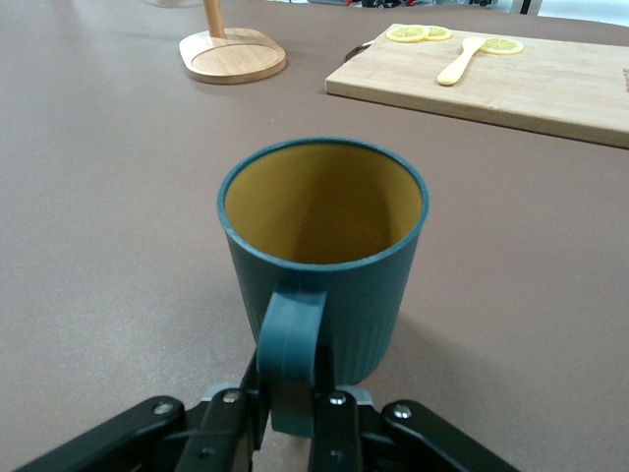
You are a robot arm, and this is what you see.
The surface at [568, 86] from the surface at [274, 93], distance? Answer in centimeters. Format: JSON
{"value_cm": 32.2}
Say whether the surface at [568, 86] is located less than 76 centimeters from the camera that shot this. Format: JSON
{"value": true}
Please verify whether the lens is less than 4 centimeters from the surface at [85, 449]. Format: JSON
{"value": false}
